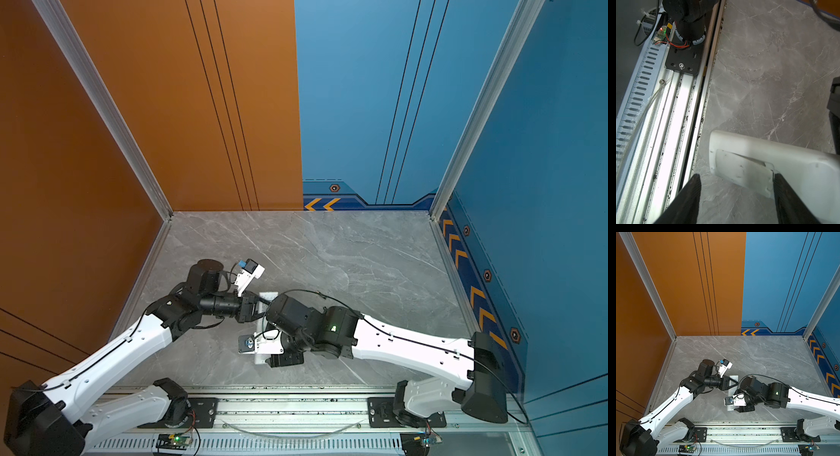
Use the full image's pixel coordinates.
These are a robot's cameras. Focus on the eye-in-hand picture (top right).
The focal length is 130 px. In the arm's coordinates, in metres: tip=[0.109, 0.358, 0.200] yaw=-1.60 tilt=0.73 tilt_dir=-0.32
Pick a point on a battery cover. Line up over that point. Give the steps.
Battery cover: at (739, 170)
Where the gripper would land: (730, 171)
Offset right in the picture ≈ 0.007 m
Offset up in the picture ≈ 0.001 m
Picture right, in the arm's axes = (cos(yaw), sin(yaw)) = (cos(-1.60), sin(-1.60)) = (-0.029, -1.000)
Picture up, in the arm's axes = (-sin(yaw), cos(yaw)) = (1.000, -0.029)
Move = offset right × picture right + offset up × picture up = 0.007 × (-0.029, -1.000) + 0.001 × (1.000, -0.029) = (0.001, -0.007) m
New position = tip + move = (0.109, 0.358) + (0.001, -0.007) = (0.110, 0.351) m
Length of the move = √(0.001² + (-0.007)²) = 0.007 m
Lined up already (within 0.02 m)? 0.007 < 0.02, so yes
